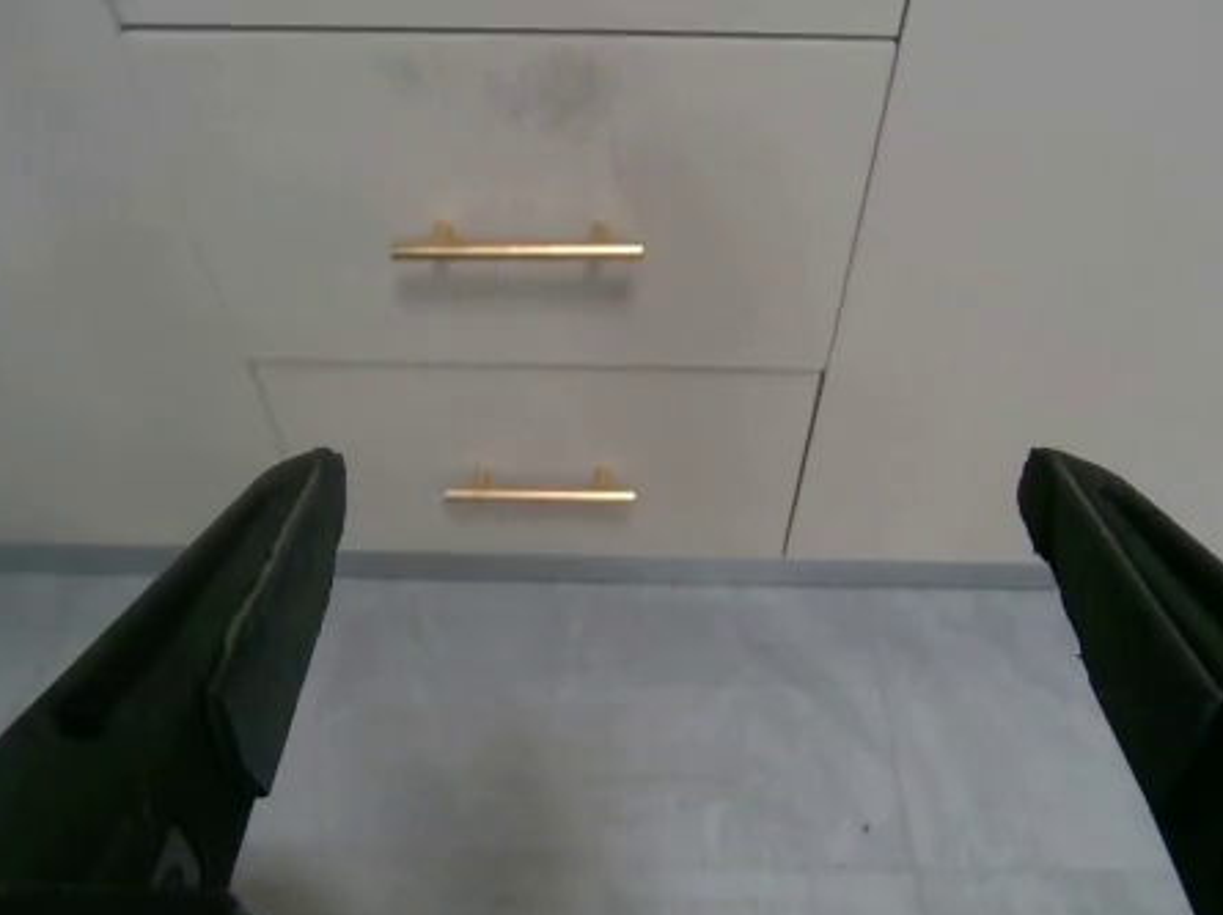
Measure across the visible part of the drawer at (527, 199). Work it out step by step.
Actual size: about 40.1 cm
Opposite edges: (185, 193), (858, 206)
Apparent size = sqrt((858 - 185)^2 + (206 - 193)^2) = 673 px
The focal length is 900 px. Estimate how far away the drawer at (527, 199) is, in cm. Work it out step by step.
Distance from the camera = focal length * actual size / apparent size = 900 * 40.1 / 673 = 53.6 cm
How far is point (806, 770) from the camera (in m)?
0.70
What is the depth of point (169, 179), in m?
0.53
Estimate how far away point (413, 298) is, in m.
0.59
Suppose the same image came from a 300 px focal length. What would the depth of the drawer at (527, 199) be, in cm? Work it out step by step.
Distance from the camera = focal length * actual size / apparent size = 300 * 40.1 / 673 = 17.9 cm
